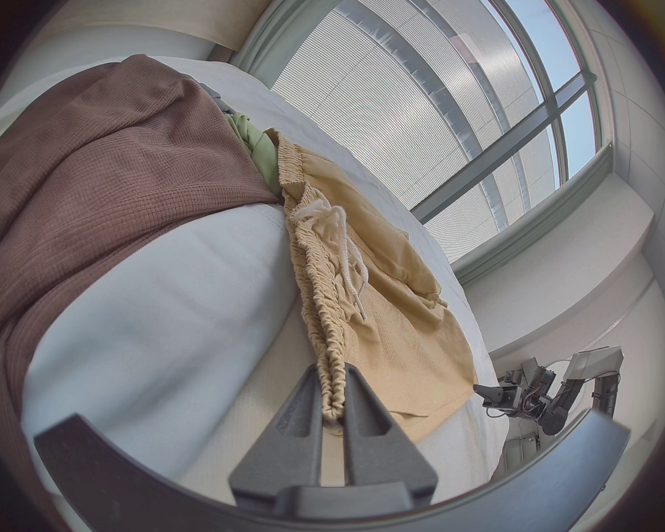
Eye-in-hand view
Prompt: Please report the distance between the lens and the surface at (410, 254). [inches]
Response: Maybe 10.9 in.

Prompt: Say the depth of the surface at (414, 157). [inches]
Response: Somewhere near 43.4 in.

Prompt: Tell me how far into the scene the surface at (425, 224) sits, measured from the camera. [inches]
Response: Maybe 55.1 in.

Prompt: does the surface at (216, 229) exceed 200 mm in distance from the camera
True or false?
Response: False.

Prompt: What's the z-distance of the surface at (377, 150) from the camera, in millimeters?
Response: Depth: 1065 mm.

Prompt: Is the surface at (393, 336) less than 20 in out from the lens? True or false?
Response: True.

